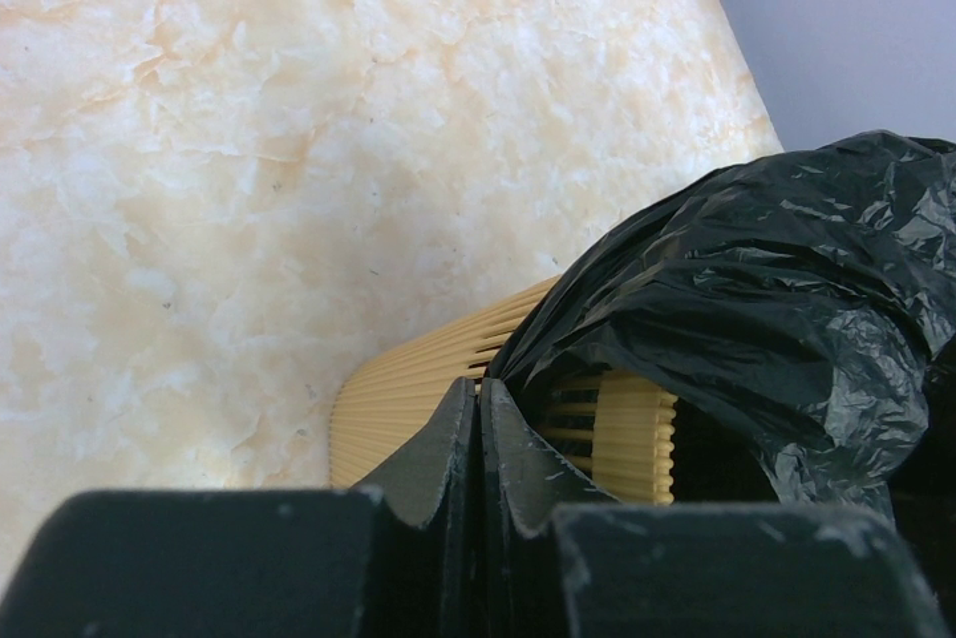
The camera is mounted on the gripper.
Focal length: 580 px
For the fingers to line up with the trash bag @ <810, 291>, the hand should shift 5.7 centimetres to the right.
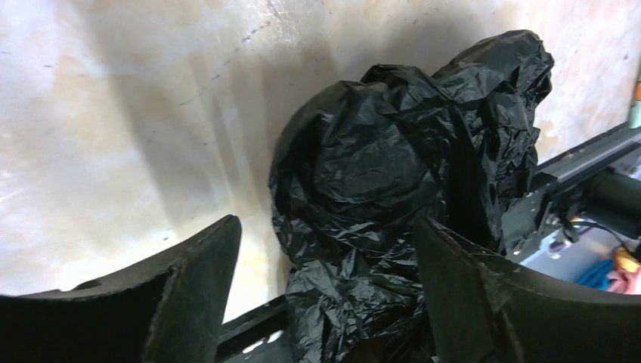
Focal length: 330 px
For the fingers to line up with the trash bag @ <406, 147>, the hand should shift 3.6 centimetres to the right.
